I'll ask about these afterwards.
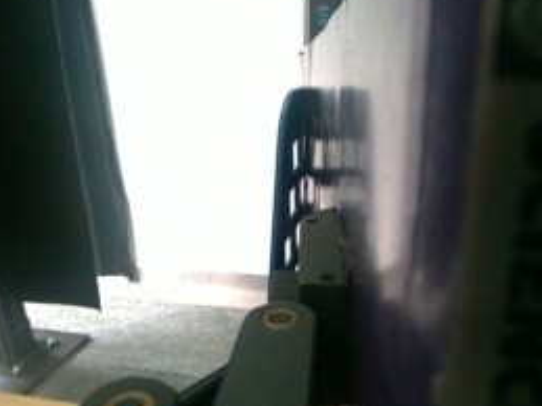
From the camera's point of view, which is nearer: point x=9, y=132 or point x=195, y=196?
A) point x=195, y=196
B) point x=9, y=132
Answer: B) point x=9, y=132
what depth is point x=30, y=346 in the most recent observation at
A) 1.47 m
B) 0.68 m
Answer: A) 1.47 m
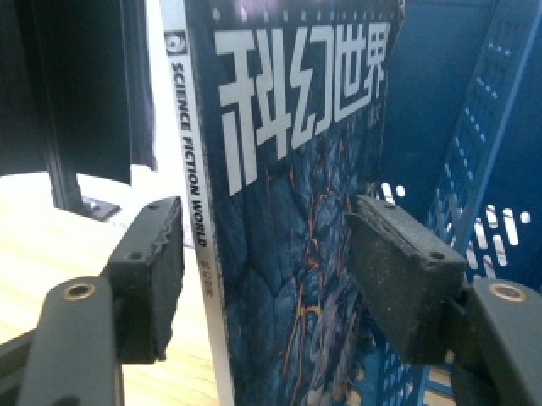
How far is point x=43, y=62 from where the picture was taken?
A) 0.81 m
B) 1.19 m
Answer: B) 1.19 m
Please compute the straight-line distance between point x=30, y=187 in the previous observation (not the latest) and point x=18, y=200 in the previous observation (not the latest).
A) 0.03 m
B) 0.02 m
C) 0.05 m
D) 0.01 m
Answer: C) 0.05 m
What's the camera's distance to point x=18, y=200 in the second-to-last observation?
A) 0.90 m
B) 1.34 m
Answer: B) 1.34 m
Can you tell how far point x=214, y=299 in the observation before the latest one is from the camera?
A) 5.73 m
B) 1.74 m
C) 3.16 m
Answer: B) 1.74 m
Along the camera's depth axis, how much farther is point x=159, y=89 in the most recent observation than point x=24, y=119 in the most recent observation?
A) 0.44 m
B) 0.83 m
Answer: A) 0.44 m
